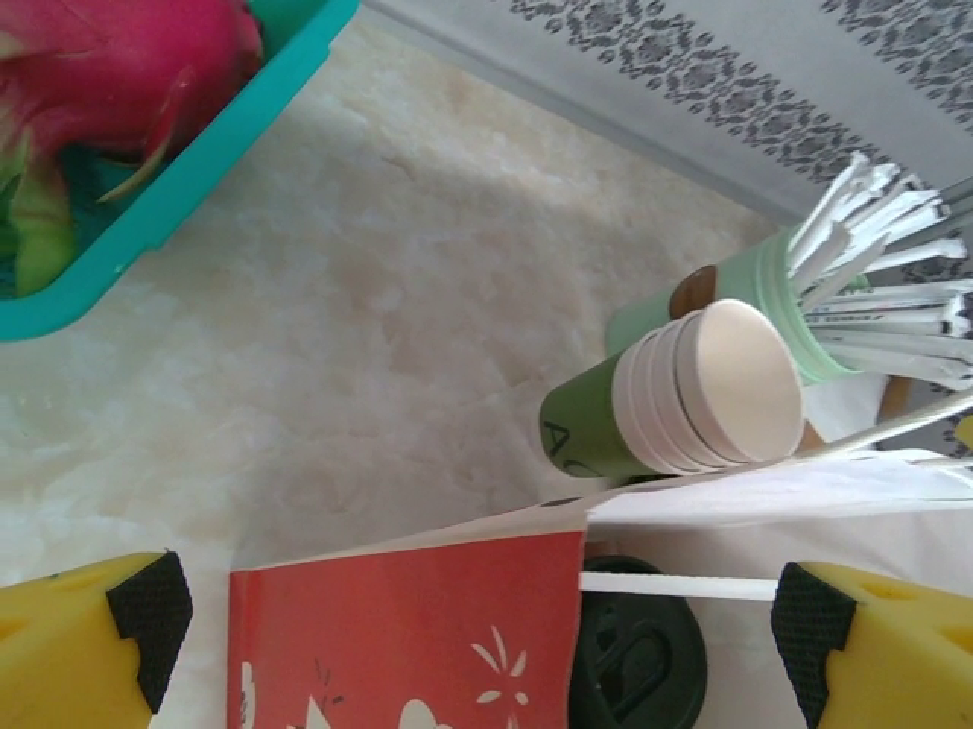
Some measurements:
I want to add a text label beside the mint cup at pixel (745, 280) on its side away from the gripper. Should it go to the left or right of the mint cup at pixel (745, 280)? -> right
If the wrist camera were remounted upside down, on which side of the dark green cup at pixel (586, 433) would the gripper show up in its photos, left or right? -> right
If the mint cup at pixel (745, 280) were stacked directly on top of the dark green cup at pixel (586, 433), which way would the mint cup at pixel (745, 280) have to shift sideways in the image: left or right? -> left
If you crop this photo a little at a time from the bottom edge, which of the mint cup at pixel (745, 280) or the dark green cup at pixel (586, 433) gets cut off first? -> the dark green cup
